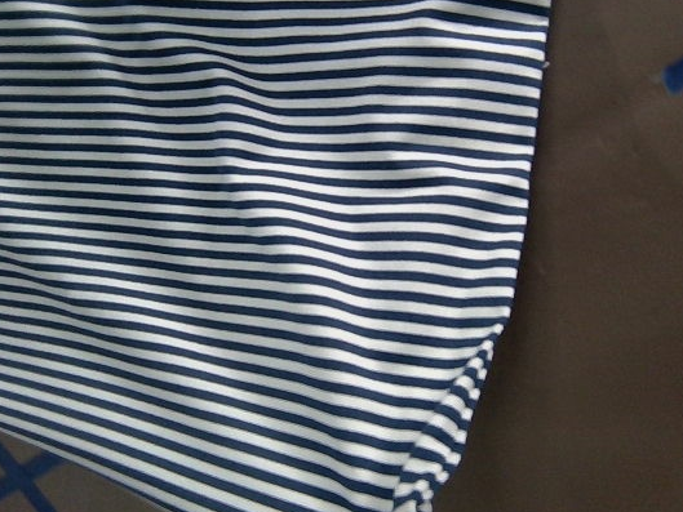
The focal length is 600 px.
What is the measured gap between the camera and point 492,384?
245 mm

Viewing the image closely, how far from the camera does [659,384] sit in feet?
0.75

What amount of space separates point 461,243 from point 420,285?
22 millimetres

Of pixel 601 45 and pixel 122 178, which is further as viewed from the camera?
pixel 122 178

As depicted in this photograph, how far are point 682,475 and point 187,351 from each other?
0.20m

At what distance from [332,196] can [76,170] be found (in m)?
0.11

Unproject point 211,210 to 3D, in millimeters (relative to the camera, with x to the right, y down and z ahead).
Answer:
(-53, -18, 243)

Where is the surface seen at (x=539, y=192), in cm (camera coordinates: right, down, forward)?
(7.5, -2.4, 22.6)

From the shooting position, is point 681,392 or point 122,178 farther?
point 122,178

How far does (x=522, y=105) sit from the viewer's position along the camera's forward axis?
0.731ft

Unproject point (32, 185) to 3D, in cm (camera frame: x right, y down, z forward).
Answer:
(-13.7, -3.1, 26.6)

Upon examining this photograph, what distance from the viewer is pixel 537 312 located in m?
0.23

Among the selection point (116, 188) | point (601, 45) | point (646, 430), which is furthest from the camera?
point (116, 188)

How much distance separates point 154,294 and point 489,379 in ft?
0.47

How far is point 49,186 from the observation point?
265 mm

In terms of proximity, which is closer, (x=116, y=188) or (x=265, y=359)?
(x=265, y=359)

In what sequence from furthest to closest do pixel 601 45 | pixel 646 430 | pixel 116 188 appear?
pixel 116 188
pixel 646 430
pixel 601 45

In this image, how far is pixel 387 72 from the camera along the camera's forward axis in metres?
0.23

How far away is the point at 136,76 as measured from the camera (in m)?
0.26

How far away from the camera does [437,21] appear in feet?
0.76

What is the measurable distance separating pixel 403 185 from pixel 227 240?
0.241 ft

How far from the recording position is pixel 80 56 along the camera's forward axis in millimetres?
259
